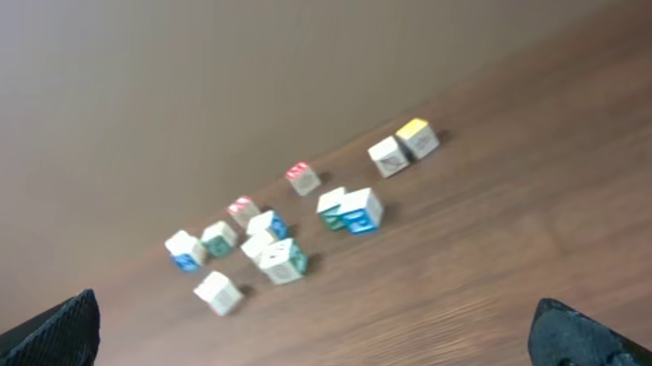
Compute the distance from the fingertips to the football cube at (x=283, y=258). [mm] A rough figure will do. Just the number. Answer: 342
